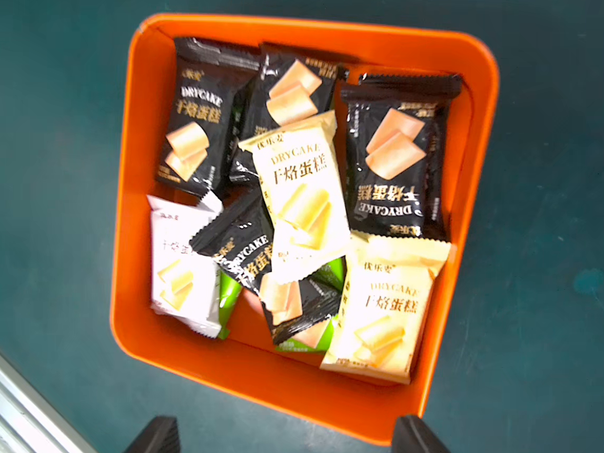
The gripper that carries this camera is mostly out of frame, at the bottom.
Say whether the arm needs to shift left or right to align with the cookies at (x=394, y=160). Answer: right
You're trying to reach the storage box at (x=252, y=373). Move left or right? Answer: left
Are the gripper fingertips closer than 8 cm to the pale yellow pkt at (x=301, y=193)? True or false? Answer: false
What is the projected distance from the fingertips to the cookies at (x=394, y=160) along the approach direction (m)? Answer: 0.124 m
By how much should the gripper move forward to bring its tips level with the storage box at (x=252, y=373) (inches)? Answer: 4.0 in
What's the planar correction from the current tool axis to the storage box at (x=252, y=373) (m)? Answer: 0.016 m to the left and 0.080 m down
